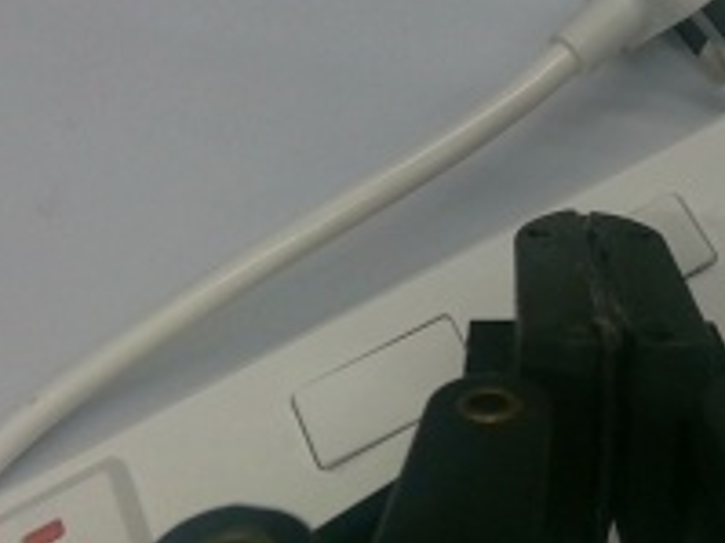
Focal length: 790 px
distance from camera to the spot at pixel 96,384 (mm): 161
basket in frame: 0.
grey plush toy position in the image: Not found.
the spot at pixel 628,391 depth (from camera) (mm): 73
